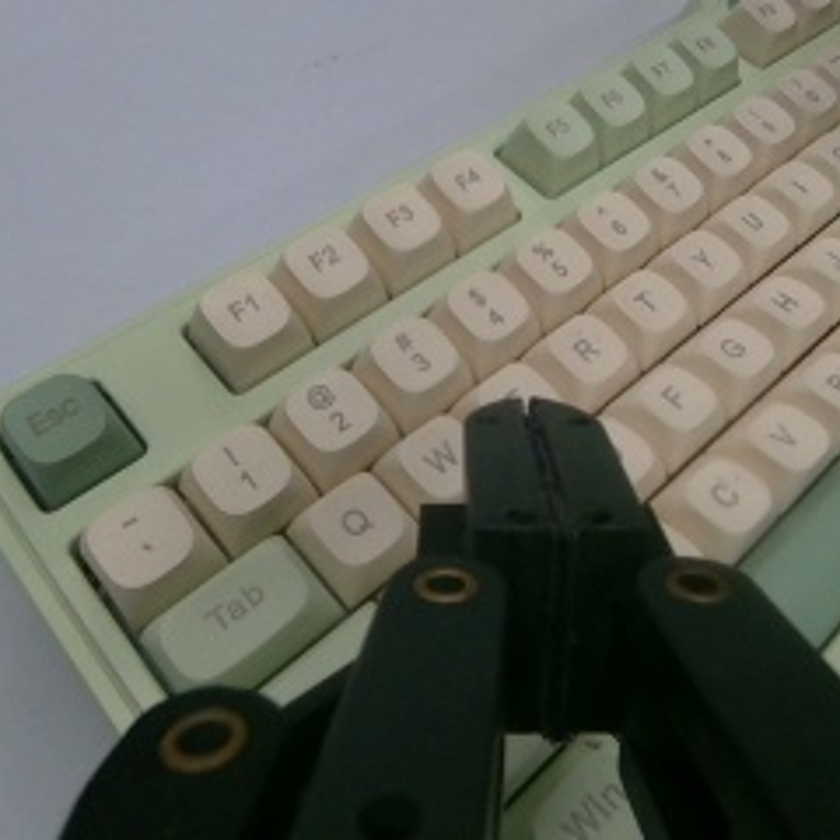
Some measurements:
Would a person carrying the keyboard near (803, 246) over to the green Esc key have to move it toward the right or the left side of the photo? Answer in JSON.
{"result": "left"}
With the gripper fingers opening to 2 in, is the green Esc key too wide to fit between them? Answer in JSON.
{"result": false}
